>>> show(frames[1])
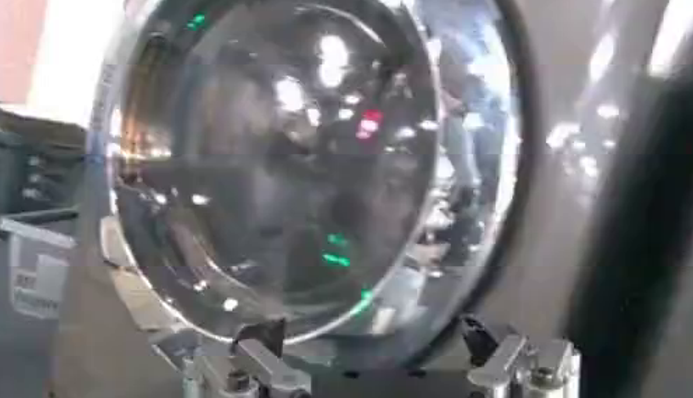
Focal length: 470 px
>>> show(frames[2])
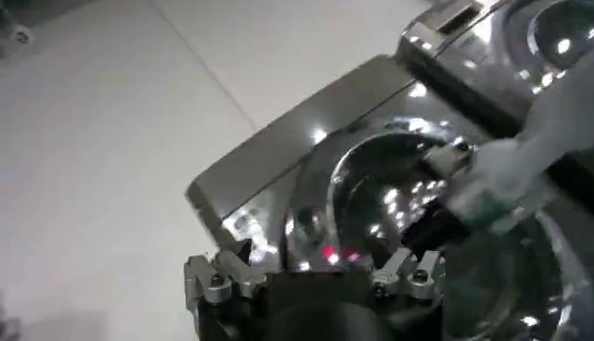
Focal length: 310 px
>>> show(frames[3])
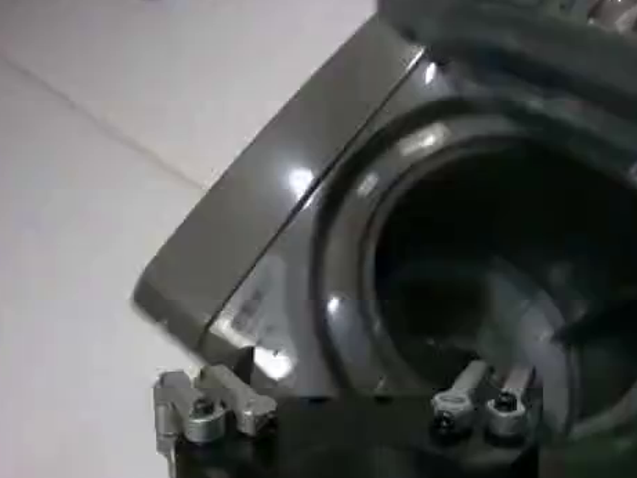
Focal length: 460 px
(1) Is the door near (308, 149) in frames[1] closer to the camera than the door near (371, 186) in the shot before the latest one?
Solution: Yes.
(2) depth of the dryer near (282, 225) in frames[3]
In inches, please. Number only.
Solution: 26.4
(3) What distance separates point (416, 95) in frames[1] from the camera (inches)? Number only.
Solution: 18.9
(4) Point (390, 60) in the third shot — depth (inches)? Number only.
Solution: 31.5
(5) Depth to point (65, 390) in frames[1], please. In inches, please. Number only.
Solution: 26.3
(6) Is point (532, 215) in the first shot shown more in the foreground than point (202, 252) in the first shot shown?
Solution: Yes.
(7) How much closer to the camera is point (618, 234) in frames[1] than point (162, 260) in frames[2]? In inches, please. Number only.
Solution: 43.5
